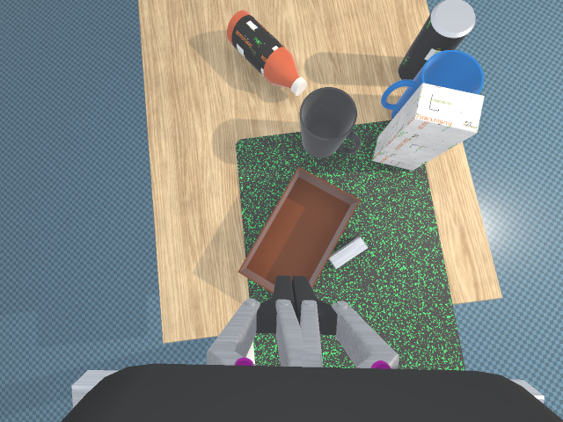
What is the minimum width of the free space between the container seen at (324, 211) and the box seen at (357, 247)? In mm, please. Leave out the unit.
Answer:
6
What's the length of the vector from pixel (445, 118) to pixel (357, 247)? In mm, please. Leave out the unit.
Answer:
229
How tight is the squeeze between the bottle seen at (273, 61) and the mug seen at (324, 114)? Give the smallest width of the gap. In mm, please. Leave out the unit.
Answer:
55
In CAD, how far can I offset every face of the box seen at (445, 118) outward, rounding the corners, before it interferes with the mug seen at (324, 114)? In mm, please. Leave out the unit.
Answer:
40
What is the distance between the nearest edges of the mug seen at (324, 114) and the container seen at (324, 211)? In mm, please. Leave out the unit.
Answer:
43
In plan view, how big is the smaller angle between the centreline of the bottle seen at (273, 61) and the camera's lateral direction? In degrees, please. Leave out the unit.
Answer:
48
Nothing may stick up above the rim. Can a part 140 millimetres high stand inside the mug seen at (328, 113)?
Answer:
no
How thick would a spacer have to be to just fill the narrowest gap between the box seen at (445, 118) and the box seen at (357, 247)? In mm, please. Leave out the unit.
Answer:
151
